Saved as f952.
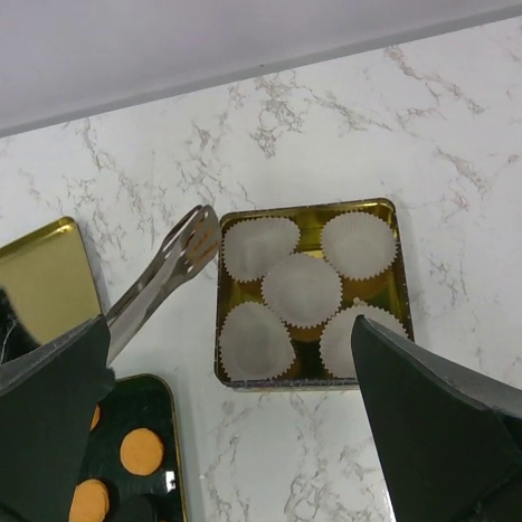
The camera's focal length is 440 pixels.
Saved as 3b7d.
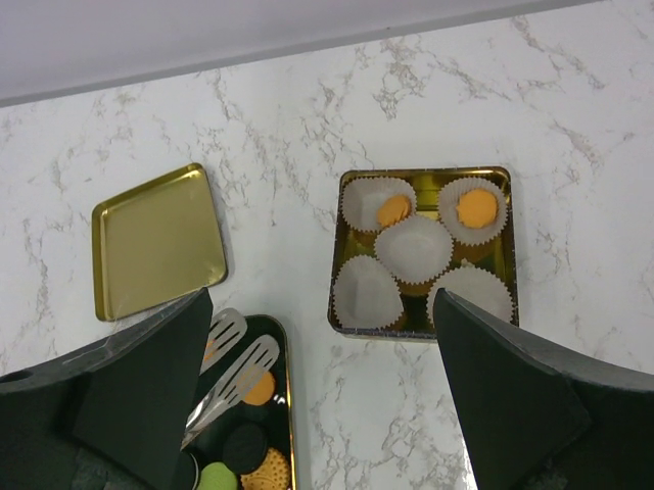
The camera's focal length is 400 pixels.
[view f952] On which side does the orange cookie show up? Left.
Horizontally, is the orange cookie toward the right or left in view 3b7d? Right.
